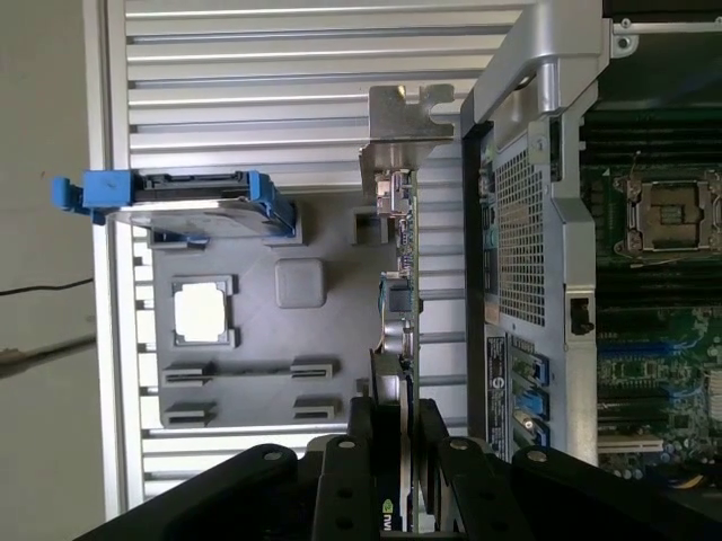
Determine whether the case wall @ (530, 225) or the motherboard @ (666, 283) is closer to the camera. The case wall.
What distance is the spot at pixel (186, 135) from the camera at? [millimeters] 401 millimeters.
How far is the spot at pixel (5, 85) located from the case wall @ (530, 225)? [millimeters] 1553 millimeters.
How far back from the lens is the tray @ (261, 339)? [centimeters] 39.7 centimeters.
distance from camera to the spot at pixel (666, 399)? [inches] 15.2 inches.
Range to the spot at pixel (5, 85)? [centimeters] 124.1 centimeters.
